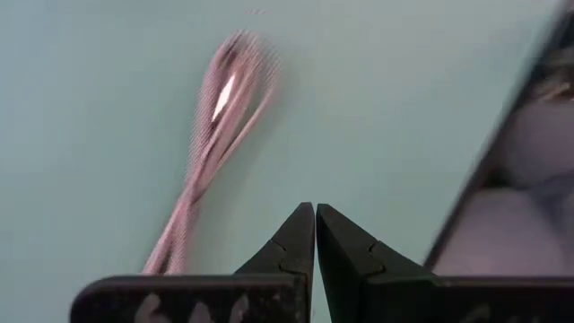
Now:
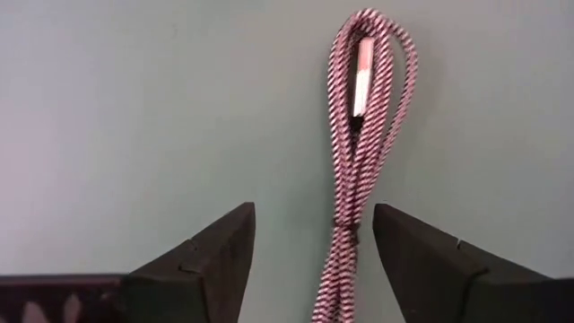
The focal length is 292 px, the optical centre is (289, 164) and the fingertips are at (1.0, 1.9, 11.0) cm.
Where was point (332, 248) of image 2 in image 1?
[173, 215]
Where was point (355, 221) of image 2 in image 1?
[195, 192]
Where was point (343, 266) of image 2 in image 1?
[182, 226]
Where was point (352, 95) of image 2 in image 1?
[214, 106]
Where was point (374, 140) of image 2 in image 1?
[224, 137]
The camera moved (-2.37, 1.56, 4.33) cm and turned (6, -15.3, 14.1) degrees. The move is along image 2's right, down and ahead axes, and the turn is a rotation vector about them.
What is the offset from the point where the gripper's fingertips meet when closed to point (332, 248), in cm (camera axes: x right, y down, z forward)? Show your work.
In image 1: (173, 215)
Lens distortion: small
With the camera's turn undone = (173, 215) rotated by (-6, 15.3, -14.1) degrees = (273, 260)
Parallax in x = 273 - 332 = -59 px
Pixels from centre = 273 - 289 = -16 px
Depth = (focal length * move right - pixels from centre * move ahead) / parallax = (292 * (-2.37) - (-16) * 4.33) / (-59) = (-692.04 - (-69.28)) / (-59) = -622.76 / (-59) = 10.6 cm
Right of the camera = (x - centre x) * depth / focal length = (332 - 289) * 10.6 / 292 = 1.6 cm
Down from the camera = (y - centre y) * depth / focal length = (248 - 164) * 10.6 / 292 = 3.0 cm
Offset = (right, down, depth) - fingertips = (1.6, 3.0, 10.6) - (1.0, 1.9, 11.0) = (0.6, 1.1, -0.4) cm
Would the fingertips close on that exact spot? yes
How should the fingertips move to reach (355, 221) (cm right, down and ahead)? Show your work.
In image 1: (195, 192)
Lens distortion: small
With the camera's turn undone = (195, 192) rotated by (-6, 15.3, -14.1) degrees = (287, 233)
Parallax in x = 287 - 355 = -68 px
Pixels from centre = 287 - 289 = -2 px
Depth = (focal length * move right - pixels from centre * move ahead) / parallax = (292 * (-2.37) - (-2) * 4.33) / (-68) = (-692.04 - (-8.66)) / (-68) = -683.38 / (-68) = 10.0 cm
Right of the camera = (x - centre x) * depth / focal length = (355 - 289) * 10.0 / 292 = 2.3 cm
Down from the camera = (y - centre y) * depth / focal length = (221 - 164) * 10.0 / 292 = 2.0 cm
Offset = (right, down, depth) - fingertips = (2.3, 2.0, 10.0) - (1.0, 1.9, 11.0) = (1.3, 0.1, -1.0) cm
Would the fingertips close on that exact spot? yes
